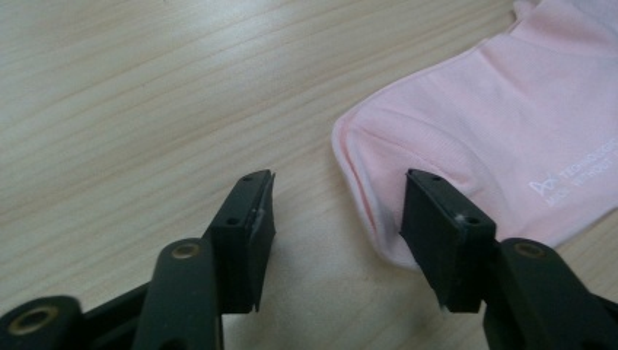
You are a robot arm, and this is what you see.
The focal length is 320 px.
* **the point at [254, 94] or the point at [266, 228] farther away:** the point at [254, 94]
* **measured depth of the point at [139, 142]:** 5 inches
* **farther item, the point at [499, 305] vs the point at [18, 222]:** the point at [18, 222]
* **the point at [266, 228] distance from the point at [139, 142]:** 3 inches
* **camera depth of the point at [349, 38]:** 6 inches
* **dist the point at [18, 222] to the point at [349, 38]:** 6 inches
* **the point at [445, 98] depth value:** 5 inches
